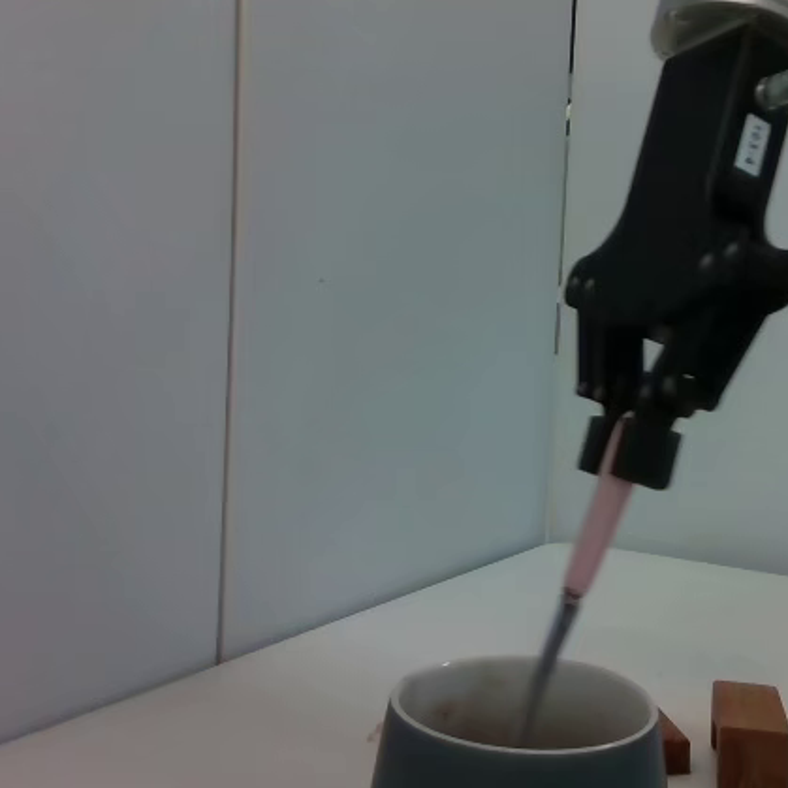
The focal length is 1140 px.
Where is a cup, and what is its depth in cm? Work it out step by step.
Location: (452, 775)
Opposite edges: (380, 744), (661, 744)
Apparent span = 661 - 380 = 281 px
Actual span: about 7.7 cm
Distance from the camera = focal length * actual span / apparent span = 1140 * 7.7 / 281 = 31.2 cm
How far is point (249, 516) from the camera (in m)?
0.649
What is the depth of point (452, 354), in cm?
83.5
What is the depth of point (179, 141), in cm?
58.4
